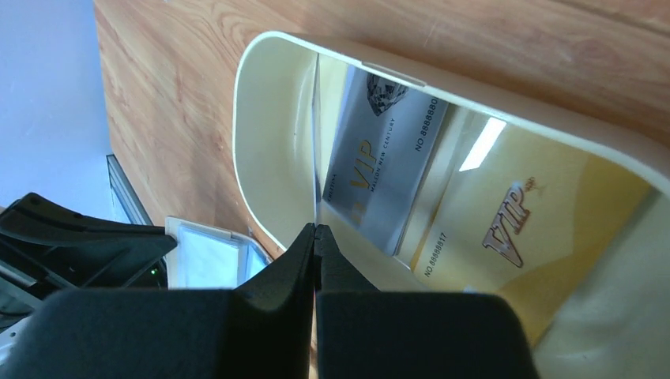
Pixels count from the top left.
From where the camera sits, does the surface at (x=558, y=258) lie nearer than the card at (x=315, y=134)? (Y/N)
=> Y.
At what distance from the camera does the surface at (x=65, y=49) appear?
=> 55.3 centimeters.
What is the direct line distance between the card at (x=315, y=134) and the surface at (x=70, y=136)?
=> 66.1 centimeters.
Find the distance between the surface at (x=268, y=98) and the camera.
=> 18.6 centimeters.
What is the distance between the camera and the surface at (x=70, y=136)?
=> 63.9 centimeters.
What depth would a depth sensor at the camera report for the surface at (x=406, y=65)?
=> 12.8 centimeters.
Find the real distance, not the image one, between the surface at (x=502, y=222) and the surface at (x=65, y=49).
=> 70.2 centimeters.
